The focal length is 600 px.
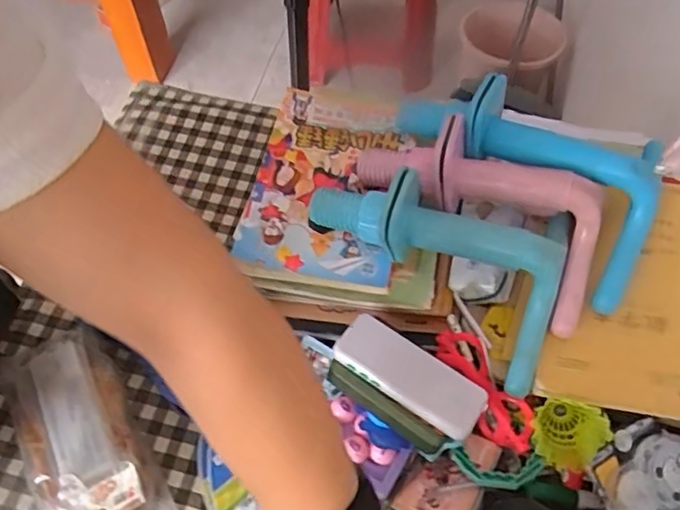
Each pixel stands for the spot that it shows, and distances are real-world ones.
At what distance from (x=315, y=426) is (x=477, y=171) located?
301mm

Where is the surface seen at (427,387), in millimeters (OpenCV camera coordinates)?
(72, 108, 491)

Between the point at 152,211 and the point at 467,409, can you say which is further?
the point at 467,409

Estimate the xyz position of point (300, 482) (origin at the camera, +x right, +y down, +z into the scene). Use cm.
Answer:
(-1.9, 11.2, 29.6)

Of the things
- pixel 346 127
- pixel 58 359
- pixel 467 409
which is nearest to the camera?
pixel 467 409

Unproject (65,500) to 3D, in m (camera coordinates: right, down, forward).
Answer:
(-0.228, 0.204, 0.500)

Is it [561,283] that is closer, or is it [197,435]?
[561,283]

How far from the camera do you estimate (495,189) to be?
20.59 inches

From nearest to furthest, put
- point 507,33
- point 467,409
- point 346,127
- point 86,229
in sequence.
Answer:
point 86,229 → point 467,409 → point 346,127 → point 507,33

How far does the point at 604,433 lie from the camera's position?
487 mm

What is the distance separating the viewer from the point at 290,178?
0.58m

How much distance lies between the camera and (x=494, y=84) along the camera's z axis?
53.9cm

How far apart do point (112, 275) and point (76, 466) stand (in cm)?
32.9

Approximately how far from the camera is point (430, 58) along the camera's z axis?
1604 mm

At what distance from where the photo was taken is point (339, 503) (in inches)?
12.20

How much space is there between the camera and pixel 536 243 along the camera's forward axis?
488 millimetres

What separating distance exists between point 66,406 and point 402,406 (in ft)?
0.96

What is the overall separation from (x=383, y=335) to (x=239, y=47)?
1.59 meters

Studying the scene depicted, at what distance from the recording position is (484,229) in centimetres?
49.9

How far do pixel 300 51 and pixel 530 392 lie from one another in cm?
78.5

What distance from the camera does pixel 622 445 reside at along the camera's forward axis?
494 mm

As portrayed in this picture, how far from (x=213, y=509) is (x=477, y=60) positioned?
1.23m
